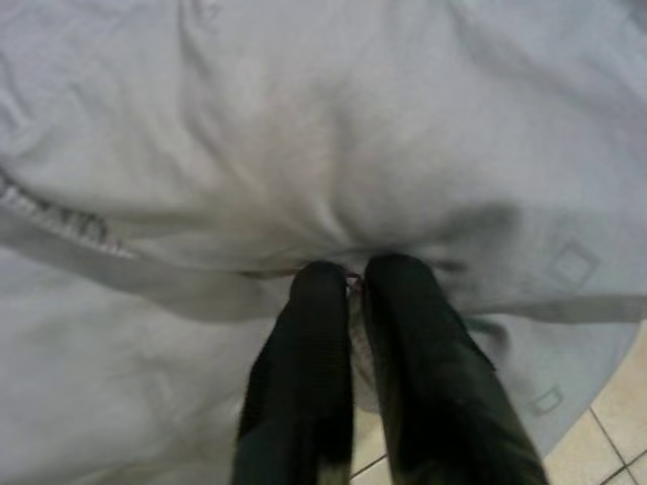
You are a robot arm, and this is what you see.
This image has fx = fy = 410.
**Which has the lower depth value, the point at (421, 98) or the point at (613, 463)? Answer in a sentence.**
Between the point at (421, 98) and the point at (613, 463), the lens is nearest to the point at (421, 98).

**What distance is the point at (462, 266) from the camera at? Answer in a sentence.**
The distance between the lens and the point at (462, 266) is 0.085 metres.

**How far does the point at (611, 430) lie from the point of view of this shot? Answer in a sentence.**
The depth at the point at (611, 430) is 0.650 metres.

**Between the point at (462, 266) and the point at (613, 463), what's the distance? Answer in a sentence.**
The Euclidean distance from the point at (462, 266) to the point at (613, 463) measures 0.773 metres.

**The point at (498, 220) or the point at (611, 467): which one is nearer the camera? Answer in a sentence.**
Of the point at (498, 220) and the point at (611, 467), nearest the camera position is the point at (498, 220).

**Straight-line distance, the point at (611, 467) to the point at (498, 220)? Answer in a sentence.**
A straight line from the point at (611, 467) to the point at (498, 220) would be 0.778 metres long.

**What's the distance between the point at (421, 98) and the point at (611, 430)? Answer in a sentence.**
The 3D distance between the point at (421, 98) and the point at (611, 430) comes to 0.792 metres.

